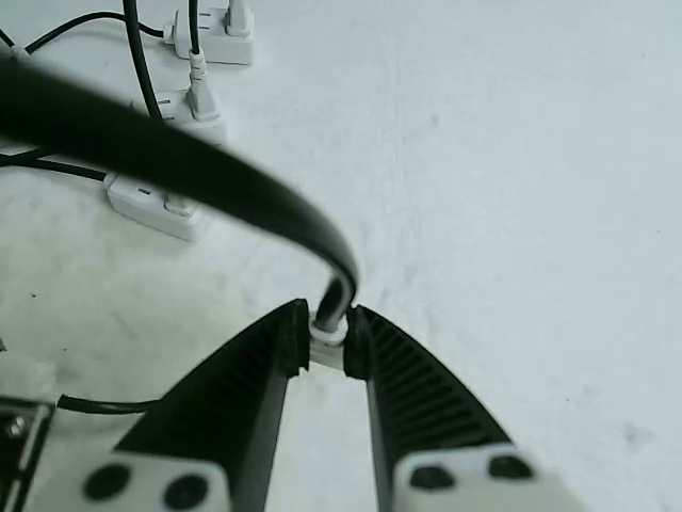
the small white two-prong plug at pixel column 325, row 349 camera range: 13.5 centimeters.
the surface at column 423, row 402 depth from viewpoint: 9.6 centimeters.
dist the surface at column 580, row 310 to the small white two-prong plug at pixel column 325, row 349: 18.5 centimeters.
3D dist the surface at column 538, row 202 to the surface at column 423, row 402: 22.9 centimeters.
